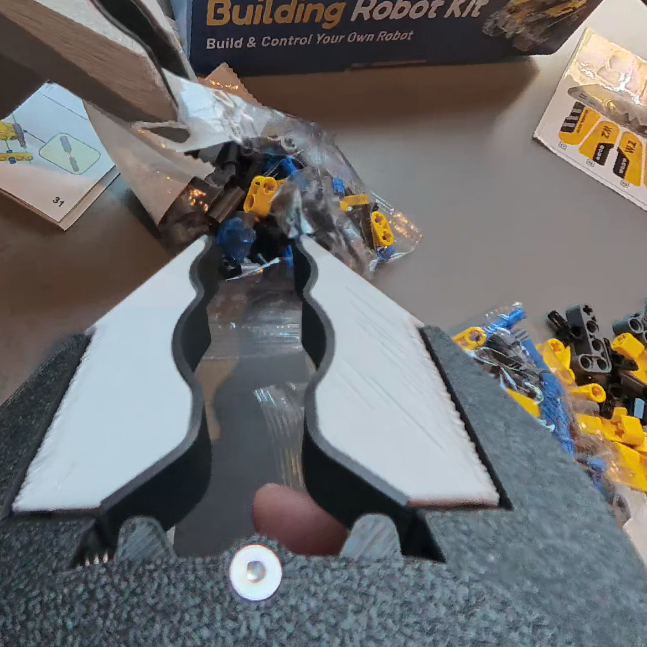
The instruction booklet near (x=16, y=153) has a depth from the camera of 16.0 cm.
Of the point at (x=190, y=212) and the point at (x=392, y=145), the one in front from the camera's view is the point at (x=190, y=212).
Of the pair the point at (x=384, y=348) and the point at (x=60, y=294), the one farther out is the point at (x=60, y=294).
